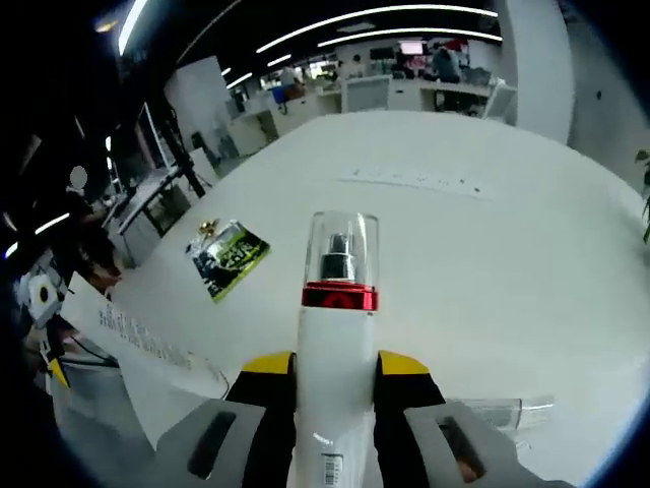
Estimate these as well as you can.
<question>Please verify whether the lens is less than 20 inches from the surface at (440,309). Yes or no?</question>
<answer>yes</answer>
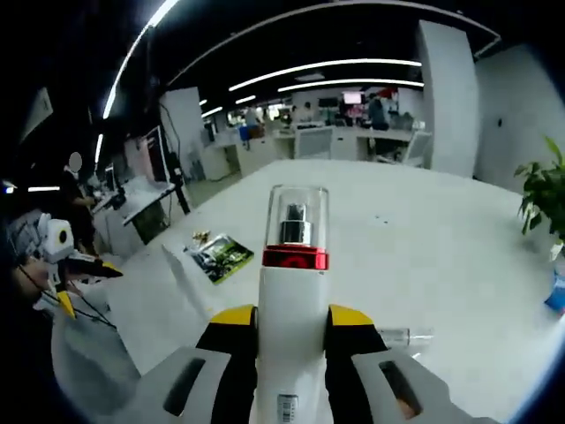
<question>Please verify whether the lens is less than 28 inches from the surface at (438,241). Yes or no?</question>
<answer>yes</answer>
